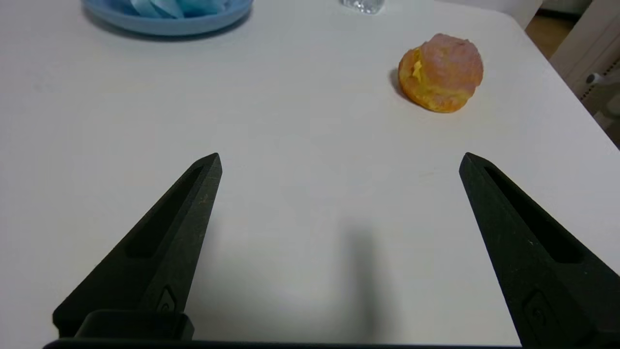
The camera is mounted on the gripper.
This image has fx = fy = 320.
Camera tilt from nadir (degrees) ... 42
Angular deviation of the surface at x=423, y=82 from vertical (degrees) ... 1
